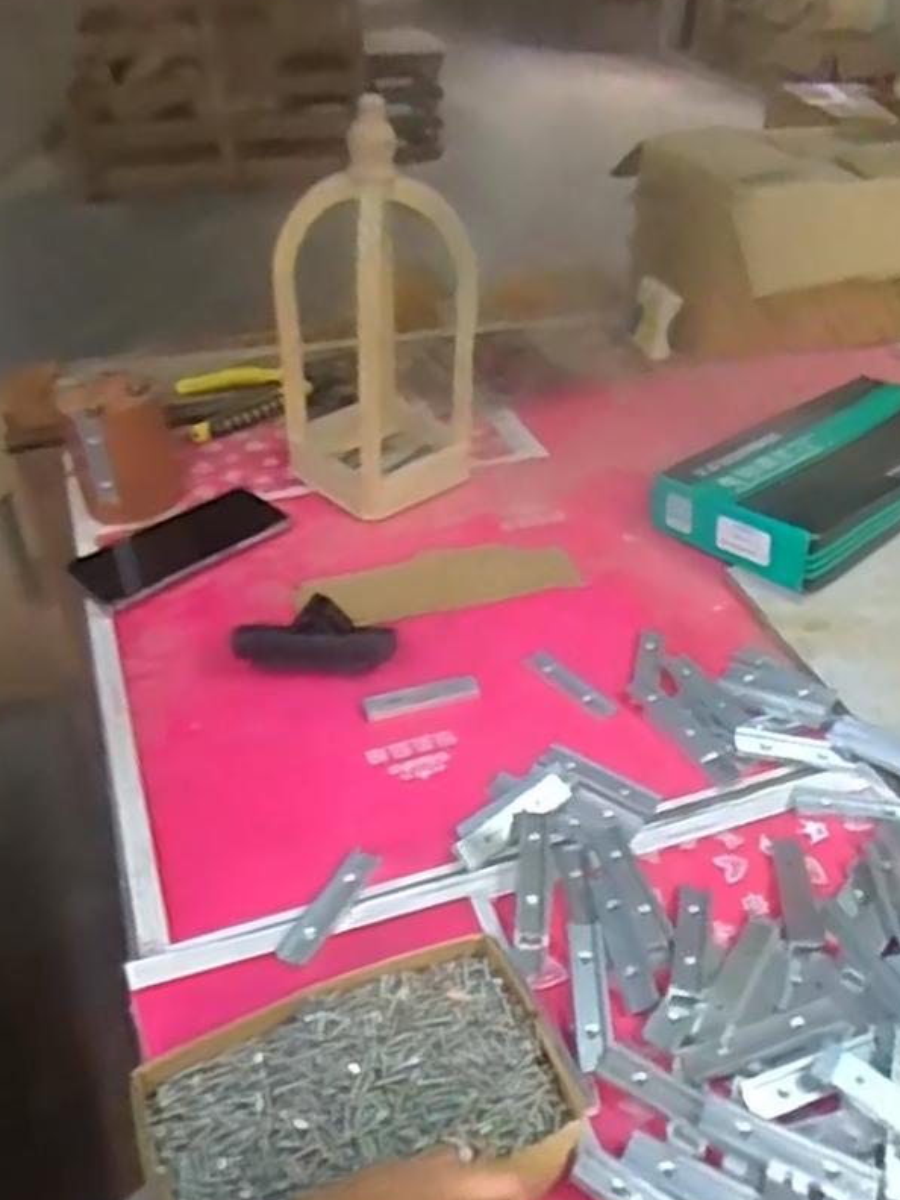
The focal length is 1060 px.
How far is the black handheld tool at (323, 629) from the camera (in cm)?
74.8
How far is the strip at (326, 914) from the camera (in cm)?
59.1
